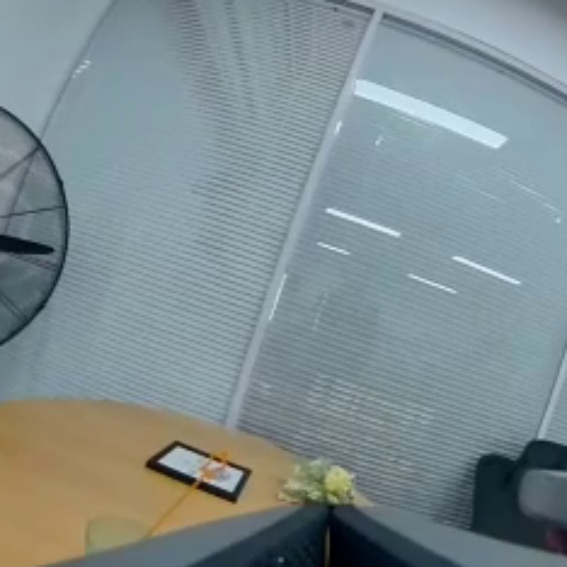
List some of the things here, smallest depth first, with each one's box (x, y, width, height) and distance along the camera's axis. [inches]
1. green glass cup: [85, 516, 63, 39]; 13.5 in
2. black framed tablet: [145, 441, 107, 61]; 29.3 in
3. white yellow flower: [322, 465, 32, 37]; 30.4 in

